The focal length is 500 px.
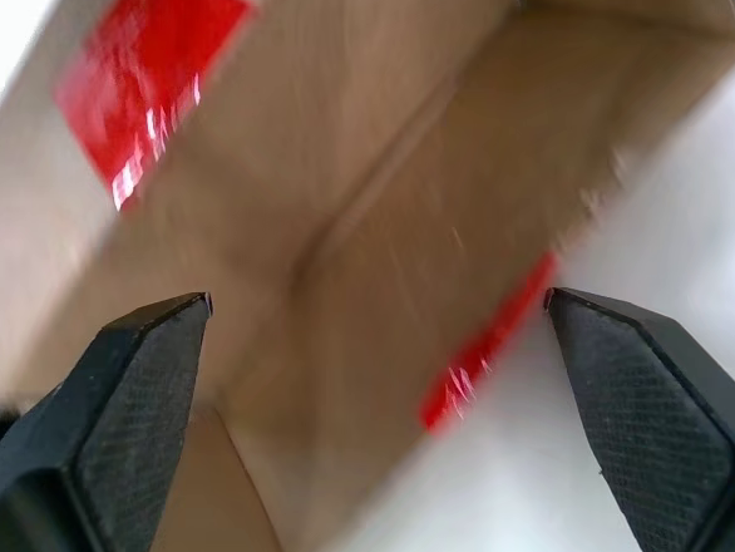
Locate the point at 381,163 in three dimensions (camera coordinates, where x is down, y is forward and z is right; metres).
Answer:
(-0.030, 0.132, 0.004)

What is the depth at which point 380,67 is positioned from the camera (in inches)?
4.57

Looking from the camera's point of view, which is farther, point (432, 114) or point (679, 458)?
point (432, 114)

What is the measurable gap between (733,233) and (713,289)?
0.011 m

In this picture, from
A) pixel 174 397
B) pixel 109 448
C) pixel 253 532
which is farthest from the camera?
pixel 253 532

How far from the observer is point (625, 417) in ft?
0.247

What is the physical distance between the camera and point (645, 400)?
70mm

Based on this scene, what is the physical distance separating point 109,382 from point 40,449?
0.010m

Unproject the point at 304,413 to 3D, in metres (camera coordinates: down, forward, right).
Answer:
(0.035, 0.127, -0.016)

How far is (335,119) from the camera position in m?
0.124

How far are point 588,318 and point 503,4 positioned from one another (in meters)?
0.083

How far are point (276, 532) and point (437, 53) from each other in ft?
0.412

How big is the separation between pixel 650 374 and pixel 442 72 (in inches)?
3.47

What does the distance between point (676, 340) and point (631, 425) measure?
14 mm

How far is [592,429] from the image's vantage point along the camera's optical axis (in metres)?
0.086

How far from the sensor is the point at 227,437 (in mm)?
143

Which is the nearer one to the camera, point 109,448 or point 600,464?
point 109,448

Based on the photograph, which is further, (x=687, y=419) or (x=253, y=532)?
(x=253, y=532)

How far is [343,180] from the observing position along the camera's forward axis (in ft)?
0.443

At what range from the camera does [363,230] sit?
0.441ft

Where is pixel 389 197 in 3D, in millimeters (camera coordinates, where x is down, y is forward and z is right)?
(-21, 131, 6)

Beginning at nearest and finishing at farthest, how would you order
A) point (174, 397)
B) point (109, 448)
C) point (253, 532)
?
1. point (109, 448)
2. point (174, 397)
3. point (253, 532)

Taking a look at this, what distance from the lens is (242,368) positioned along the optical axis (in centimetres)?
14.4
